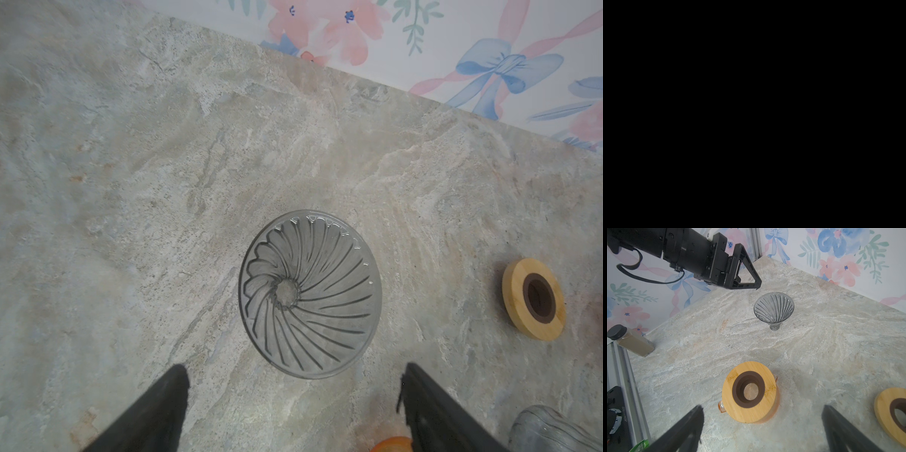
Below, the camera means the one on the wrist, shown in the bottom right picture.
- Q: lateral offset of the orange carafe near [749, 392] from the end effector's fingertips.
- 24 millimeters to the left
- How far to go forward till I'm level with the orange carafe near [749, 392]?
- 116 millimeters
